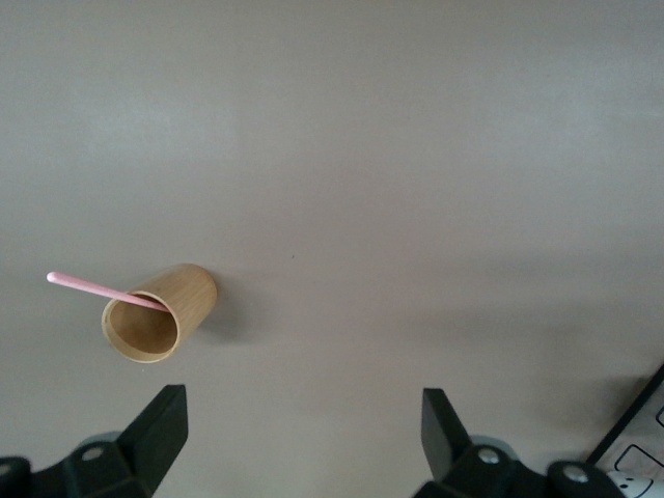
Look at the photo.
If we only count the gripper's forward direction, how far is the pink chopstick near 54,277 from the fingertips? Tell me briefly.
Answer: Around 160mm forward.
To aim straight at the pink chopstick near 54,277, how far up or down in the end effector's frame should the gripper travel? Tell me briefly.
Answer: Target offset 20mm up.
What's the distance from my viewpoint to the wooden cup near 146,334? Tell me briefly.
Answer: 456mm.
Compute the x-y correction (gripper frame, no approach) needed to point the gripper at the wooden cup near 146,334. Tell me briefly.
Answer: It's 201mm left and 70mm down in the gripper's frame.
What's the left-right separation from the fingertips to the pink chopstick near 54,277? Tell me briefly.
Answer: It's 212mm left.
